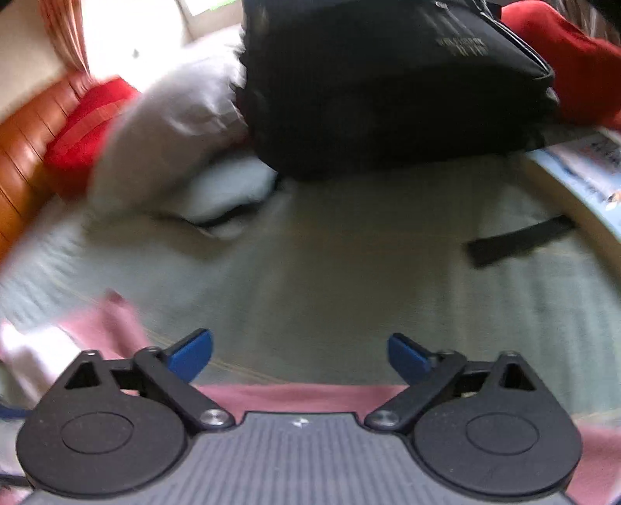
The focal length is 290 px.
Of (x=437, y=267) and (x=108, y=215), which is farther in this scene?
(x=108, y=215)

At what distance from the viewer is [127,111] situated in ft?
1.505

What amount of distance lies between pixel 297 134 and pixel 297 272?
12.3 centimetres

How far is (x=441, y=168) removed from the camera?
0.276 m

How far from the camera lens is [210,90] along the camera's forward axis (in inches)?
14.95

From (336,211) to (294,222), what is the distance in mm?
44

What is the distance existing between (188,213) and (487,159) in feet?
1.257

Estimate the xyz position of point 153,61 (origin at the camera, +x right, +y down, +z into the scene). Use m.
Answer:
(-1.028, -1.432, 1.447)

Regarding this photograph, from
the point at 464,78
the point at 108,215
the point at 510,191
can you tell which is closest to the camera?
the point at 464,78

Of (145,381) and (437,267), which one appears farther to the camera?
(437,267)

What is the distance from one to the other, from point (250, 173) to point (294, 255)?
0.193 metres

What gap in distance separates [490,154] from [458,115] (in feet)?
0.375

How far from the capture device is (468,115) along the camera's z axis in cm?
19.2

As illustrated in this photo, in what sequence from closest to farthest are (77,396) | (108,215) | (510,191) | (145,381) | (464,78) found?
(77,396)
(145,381)
(464,78)
(510,191)
(108,215)

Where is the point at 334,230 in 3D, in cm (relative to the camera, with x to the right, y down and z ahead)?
(3.1, -3.3, 26.4)

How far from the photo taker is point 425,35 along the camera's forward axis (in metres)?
0.153

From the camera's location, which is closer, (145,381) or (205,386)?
(145,381)

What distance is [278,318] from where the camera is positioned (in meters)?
0.220

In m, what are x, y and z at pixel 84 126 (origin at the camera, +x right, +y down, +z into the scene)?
(-0.760, -0.491, 0.712)

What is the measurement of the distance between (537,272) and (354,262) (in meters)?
0.156

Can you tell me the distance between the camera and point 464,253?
20.3cm

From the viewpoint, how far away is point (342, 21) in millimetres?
178

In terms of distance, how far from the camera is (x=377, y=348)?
7.07 inches
